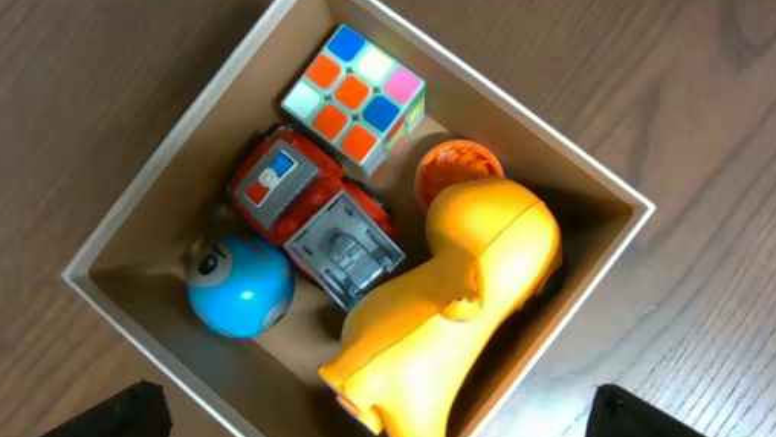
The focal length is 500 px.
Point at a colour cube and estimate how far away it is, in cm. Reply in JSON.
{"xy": [355, 98], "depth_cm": 25.9}
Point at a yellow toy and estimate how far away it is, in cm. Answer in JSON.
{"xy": [422, 323], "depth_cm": 20.4}
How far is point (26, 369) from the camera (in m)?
0.327
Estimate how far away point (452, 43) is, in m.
0.317
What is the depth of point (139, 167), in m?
0.328
